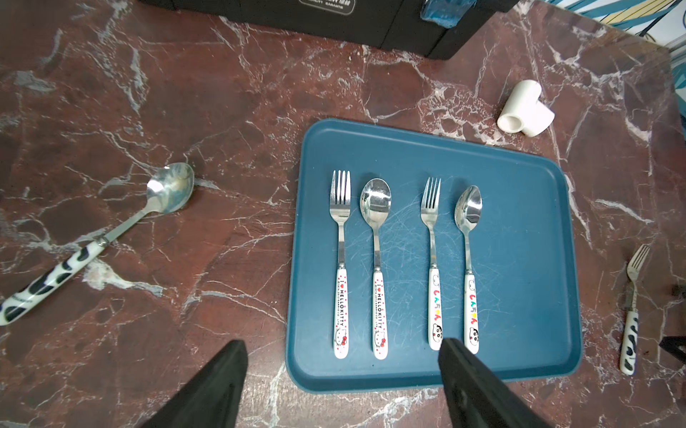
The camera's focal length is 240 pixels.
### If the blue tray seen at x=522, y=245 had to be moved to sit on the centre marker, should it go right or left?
Left.

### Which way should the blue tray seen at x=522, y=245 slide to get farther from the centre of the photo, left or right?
Right.

